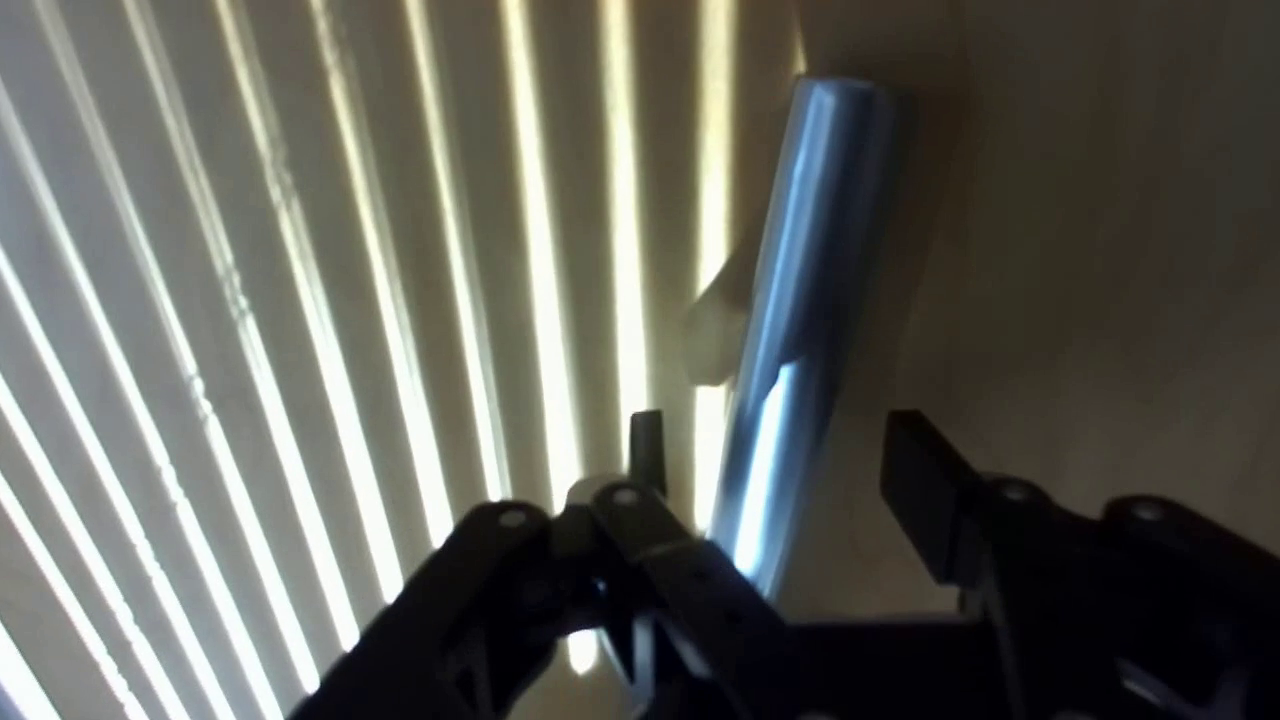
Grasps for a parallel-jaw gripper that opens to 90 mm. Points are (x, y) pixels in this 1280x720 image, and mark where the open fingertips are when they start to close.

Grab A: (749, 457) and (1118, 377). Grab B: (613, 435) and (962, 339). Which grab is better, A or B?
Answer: B

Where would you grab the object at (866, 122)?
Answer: [[689, 308], [896, 341]]

